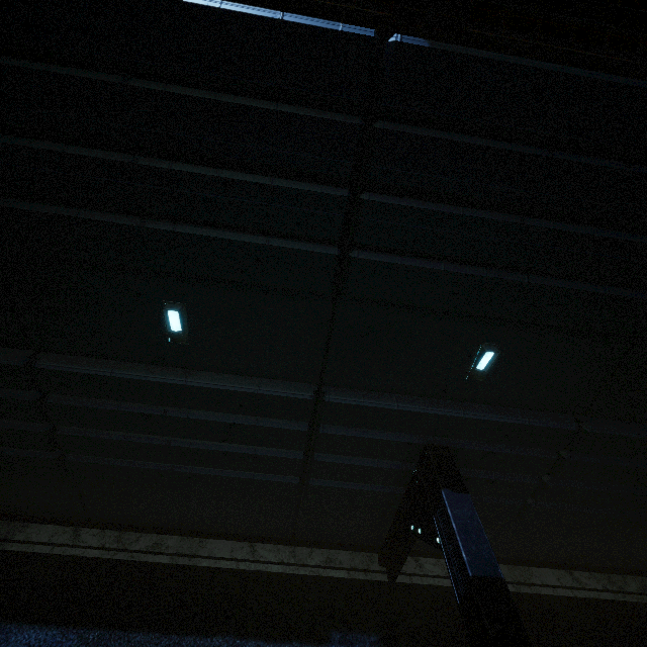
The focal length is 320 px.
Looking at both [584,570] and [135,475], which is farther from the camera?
[584,570]

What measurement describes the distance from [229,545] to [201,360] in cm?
640

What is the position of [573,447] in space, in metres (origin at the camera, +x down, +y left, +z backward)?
(2.91, -5.87, -7.59)

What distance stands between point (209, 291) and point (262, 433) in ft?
11.4

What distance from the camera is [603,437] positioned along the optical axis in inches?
290

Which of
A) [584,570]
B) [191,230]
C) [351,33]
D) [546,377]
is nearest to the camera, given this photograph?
[351,33]

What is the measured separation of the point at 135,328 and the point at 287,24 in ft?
18.0

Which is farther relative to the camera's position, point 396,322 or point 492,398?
point 492,398

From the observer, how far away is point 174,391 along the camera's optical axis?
683 centimetres

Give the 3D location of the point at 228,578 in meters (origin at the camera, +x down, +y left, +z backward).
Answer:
(6.94, 2.57, -8.79)

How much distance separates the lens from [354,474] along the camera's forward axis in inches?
317

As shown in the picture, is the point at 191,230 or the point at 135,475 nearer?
the point at 191,230

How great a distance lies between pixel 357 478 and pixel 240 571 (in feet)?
14.5

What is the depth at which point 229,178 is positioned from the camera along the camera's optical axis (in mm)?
4848

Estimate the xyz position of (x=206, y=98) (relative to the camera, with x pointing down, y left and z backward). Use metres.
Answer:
(-3.04, 1.58, -4.38)

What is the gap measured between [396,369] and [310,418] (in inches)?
86.1

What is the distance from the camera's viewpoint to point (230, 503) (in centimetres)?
902

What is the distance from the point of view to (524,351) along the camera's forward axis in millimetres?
6531

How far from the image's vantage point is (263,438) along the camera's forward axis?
7.47 meters

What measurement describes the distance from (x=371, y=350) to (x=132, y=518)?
28.6 ft

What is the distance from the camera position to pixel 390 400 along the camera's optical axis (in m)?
7.09

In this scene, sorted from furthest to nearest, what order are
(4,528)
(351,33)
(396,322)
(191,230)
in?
1. (4,528)
2. (396,322)
3. (191,230)
4. (351,33)

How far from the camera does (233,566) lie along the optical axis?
9.05m
